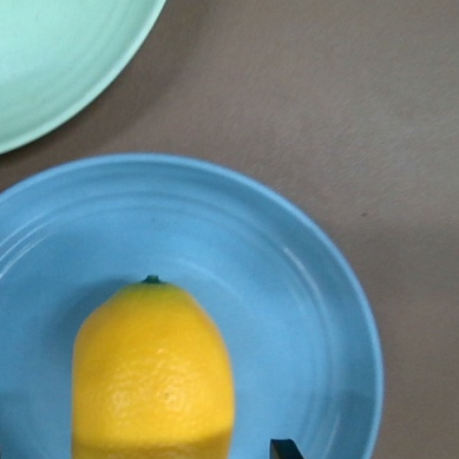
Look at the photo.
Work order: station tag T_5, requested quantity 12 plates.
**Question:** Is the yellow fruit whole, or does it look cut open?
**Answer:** The part of the yellow fruit in view looks uncut, with its peel still on.

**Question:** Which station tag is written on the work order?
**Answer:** The station tag on the work order is T_5.

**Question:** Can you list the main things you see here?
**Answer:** Yellow lemon-like fruit, blue plate, pale green dish, brown surface, dark gripper tip

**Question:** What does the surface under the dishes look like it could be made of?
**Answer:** Possibly smooth brown laminate

**Question:** I need to line up with the blue plate near (305, 353). How far sideways? (Unit: inches) Number only. Positive means right.
**Answer:** 3

